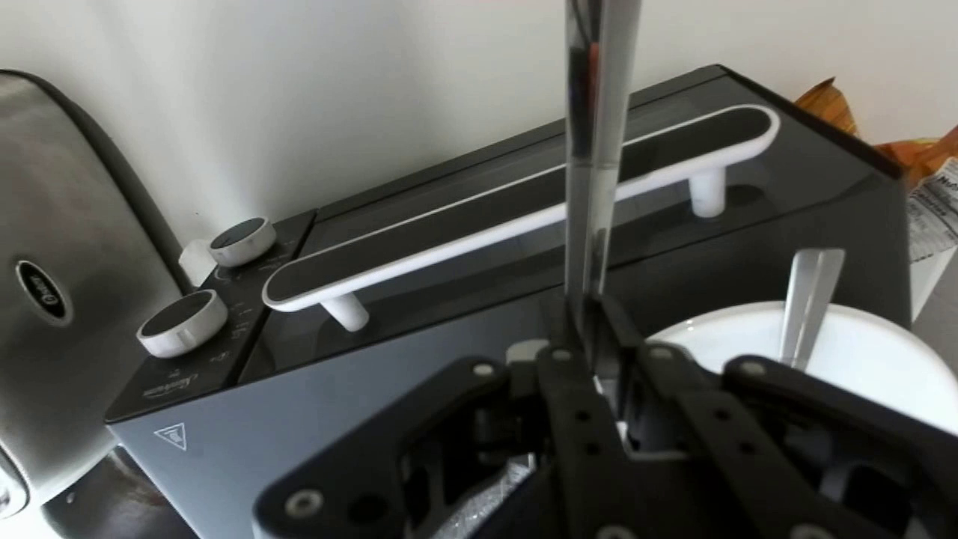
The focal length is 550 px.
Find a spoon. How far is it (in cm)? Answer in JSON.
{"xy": [807, 311], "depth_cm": 19.3}
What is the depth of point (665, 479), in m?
0.091
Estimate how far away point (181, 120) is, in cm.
40.3
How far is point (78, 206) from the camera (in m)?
0.364
